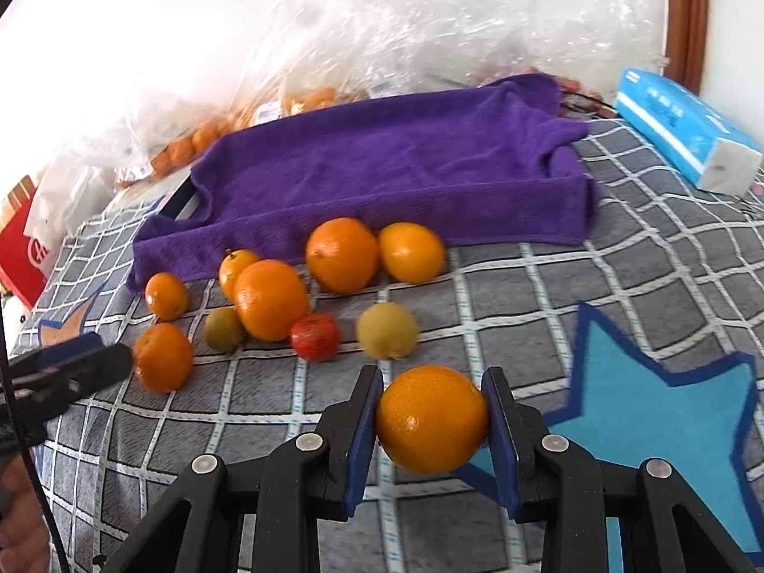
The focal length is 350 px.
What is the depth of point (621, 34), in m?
0.324
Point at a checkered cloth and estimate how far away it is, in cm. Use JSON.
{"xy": [677, 239], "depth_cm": 18.8}
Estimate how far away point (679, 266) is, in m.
0.164
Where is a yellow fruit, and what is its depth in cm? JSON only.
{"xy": [385, 330], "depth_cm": 15.3}
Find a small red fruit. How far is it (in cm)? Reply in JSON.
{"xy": [316, 337], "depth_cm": 15.5}
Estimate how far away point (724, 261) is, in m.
0.174
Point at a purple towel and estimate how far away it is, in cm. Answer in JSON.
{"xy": [483, 165], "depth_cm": 26.8}
